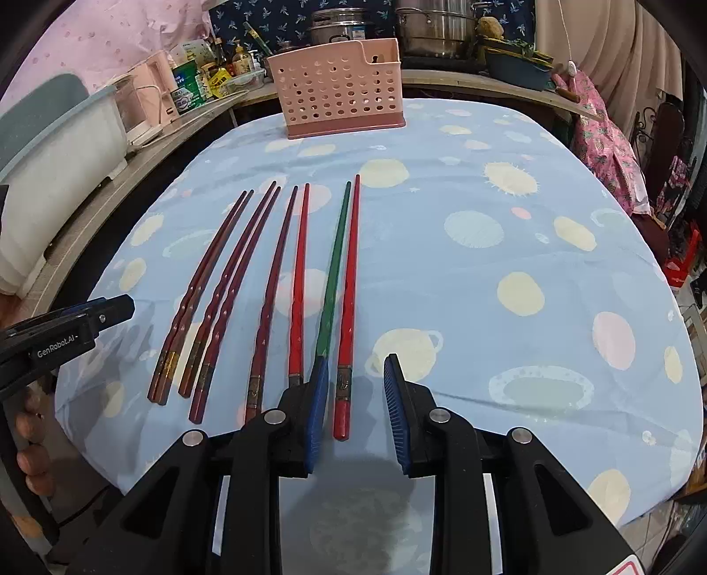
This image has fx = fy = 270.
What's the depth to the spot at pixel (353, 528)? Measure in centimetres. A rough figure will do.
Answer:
Its depth is about 9 cm.
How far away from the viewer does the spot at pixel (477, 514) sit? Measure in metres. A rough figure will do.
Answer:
0.04 m from the camera.
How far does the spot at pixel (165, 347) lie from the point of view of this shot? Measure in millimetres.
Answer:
Looks like 169 mm.
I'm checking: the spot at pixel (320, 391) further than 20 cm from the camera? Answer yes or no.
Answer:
no
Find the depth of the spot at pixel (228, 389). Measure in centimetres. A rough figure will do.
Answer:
The camera is 15 cm from the spot at pixel (228, 389).
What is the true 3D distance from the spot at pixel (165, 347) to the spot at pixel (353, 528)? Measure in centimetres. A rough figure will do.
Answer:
I'd say 17 cm.
